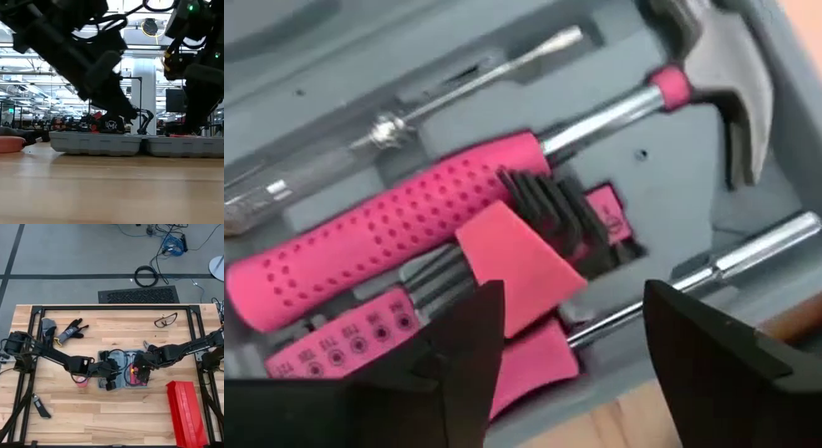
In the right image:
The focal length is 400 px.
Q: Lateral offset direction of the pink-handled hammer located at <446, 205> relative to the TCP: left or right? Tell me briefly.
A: Easy: left.
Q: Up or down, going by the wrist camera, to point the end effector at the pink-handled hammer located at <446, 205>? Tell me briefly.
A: It has to go up to point at the pink-handled hammer located at <446, 205>.
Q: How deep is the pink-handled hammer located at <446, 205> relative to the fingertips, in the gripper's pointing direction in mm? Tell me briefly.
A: Close to 26 mm.
